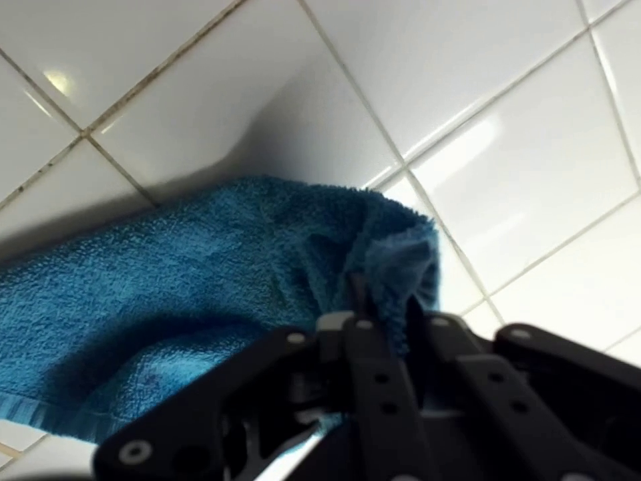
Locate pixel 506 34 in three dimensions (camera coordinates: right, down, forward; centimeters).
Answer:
(8.9, -9.9, 24.3)

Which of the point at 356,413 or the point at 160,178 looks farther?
the point at 160,178

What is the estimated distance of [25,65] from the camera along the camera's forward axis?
196mm

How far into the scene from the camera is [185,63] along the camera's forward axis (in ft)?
0.69

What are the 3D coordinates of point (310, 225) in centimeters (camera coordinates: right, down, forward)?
(-0.5, -0.7, 22.1)

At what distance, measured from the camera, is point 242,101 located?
226 mm

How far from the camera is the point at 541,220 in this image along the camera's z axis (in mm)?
302

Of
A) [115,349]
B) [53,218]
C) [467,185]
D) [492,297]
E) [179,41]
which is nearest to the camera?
[179,41]

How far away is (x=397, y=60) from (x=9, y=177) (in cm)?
18.8

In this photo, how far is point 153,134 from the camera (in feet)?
0.73

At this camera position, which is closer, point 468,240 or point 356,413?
point 356,413

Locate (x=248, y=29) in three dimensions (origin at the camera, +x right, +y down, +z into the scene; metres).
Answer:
(-0.032, -0.092, 0.212)

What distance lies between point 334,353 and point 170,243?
13.8 cm

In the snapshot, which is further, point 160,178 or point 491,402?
point 160,178

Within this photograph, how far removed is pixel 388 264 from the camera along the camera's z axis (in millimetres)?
153

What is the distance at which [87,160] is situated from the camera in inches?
8.65

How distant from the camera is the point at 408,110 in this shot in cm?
24.8

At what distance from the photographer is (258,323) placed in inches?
10.35

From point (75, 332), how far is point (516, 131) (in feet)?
0.83

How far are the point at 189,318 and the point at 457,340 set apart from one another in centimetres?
17.0

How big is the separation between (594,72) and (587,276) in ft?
0.44

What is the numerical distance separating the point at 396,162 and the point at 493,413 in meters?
0.18

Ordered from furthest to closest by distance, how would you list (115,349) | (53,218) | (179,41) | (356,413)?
(115,349) > (53,218) > (179,41) > (356,413)
